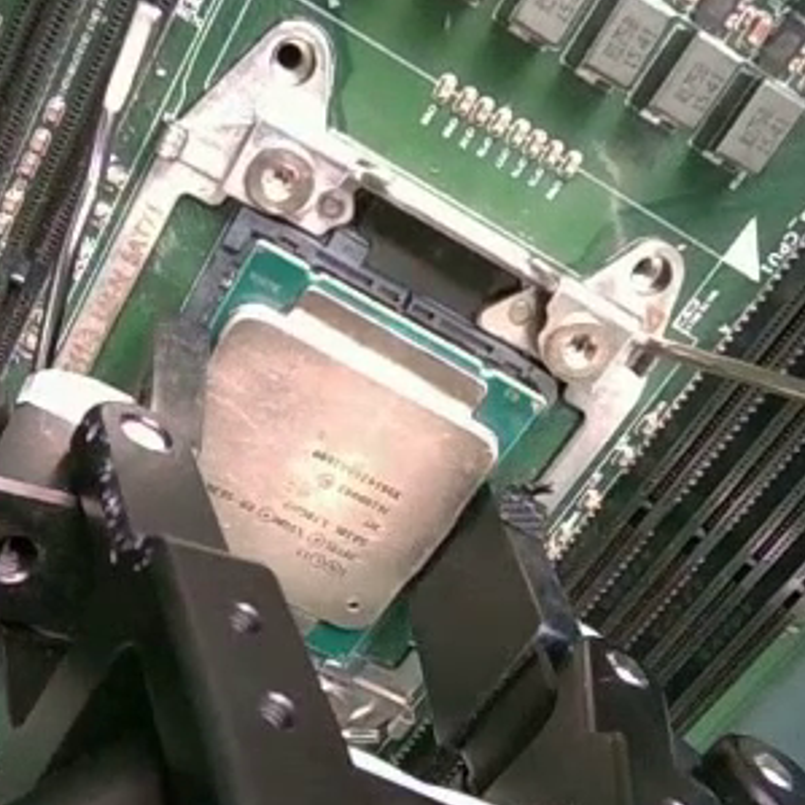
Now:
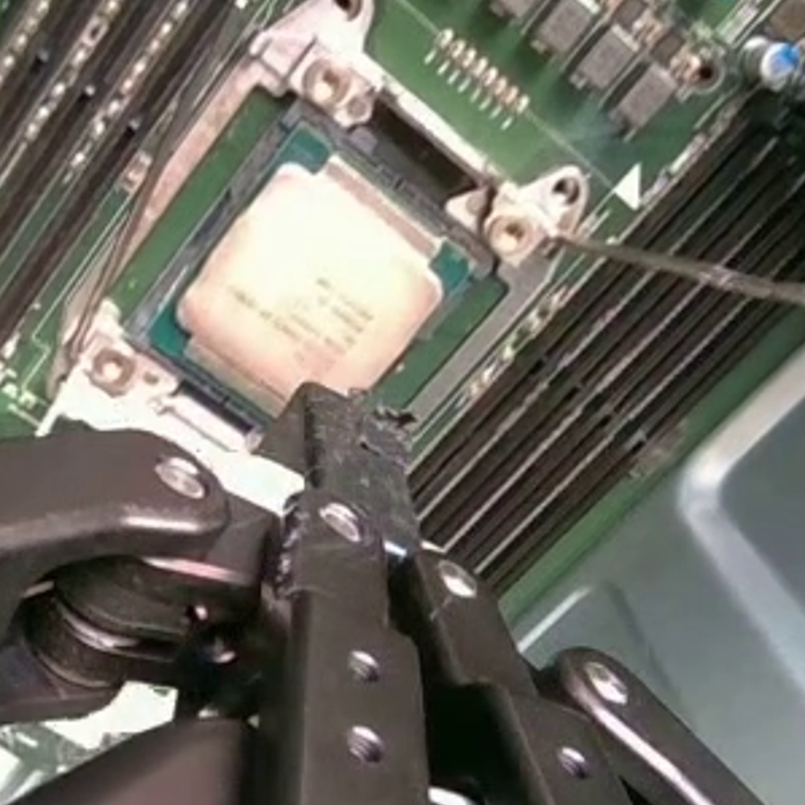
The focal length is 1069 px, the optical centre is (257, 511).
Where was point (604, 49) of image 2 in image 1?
[689, 68]
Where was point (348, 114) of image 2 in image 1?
[320, 217]
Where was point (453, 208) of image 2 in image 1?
[491, 320]
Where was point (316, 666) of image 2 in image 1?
on the gripper
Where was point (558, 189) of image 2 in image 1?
[640, 272]
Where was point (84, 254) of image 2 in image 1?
out of view
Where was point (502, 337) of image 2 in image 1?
[582, 479]
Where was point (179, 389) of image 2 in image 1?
hidden
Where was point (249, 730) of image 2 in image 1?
on the gripper
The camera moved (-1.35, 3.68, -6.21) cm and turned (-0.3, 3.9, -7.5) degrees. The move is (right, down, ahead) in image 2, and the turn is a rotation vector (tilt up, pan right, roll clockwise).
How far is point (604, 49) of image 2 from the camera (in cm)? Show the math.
In image 1: (689, 68)
Lens distortion: small
Corrected for the turn = (689, 68) rotated by (0.3, -3.9, 7.5) degrees = (660, 127)
Disparity in y = 127 − 49 = 78 px
Pixels from centre = 127 − 511 = -384 px
Depth = (focal length × move down − pixels from centre × move ahead) / disparity = (1069 × 3.68 − (-384) × (-6.21)) / 78 = (3933.92 − 2384.64) / 78 = 1549.28 / 78 = 19.9 cm
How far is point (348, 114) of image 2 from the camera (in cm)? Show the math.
In image 1: (320, 217)
Lens distortion: small
Corrected for the turn = (320, 217) rotated by (0.3, -3.9, 7.5) degrees = (286, 218)
Disparity in y = 218 − 114 = 104 px
Pixels from centre = 218 − 511 = -293 px
Depth = (focal length × move down − pixels from centre × move ahead) / disparity = (1069 × 3.68 − (-293) × (-6.21)) / 104 = (3933.92 − 1819.53) / 104 = 2114.39 / 104 = 20.3 cm
